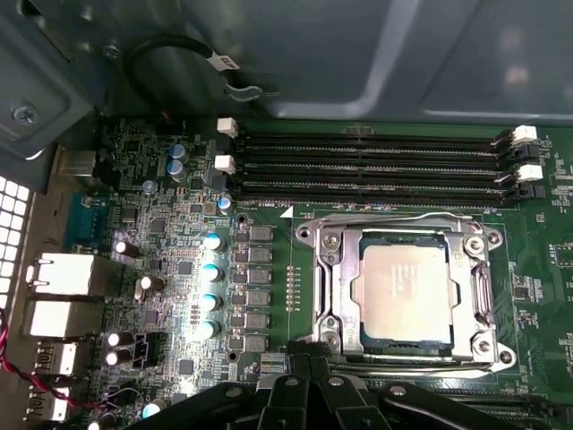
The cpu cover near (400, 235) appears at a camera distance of 18 cm.
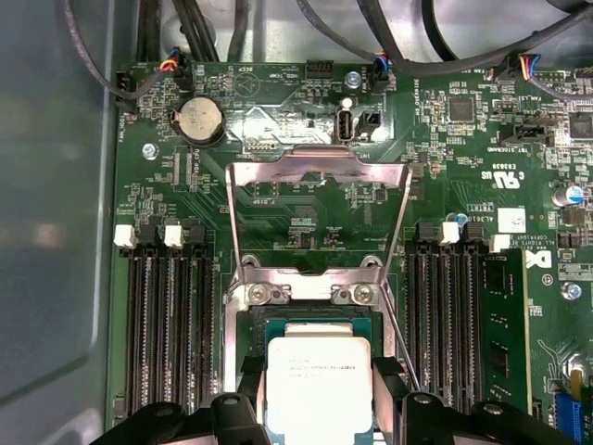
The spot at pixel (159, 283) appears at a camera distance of 16 cm.
